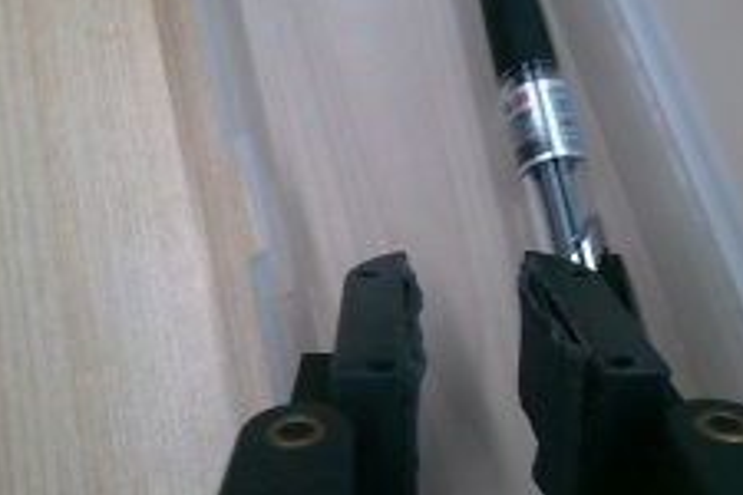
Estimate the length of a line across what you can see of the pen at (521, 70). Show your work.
Physical size ≈ 1.0 cm
Opposite edges: (499, 76), (553, 62)
Size in the image = √((553 - 499)² + (76 - 62)²) = 56 px
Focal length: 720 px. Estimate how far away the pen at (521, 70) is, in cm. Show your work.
Distance from the camera = focal length · physical size / size in the image = 720 · 1.0 / 56 = 12.9 cm
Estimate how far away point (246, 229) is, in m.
0.13
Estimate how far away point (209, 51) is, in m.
0.14
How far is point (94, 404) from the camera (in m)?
0.12
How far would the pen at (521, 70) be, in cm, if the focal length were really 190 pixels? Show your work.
Distance from the camera = focal length · physical size / size in the image = 190 · 1.0 / 56 = 3.4 cm
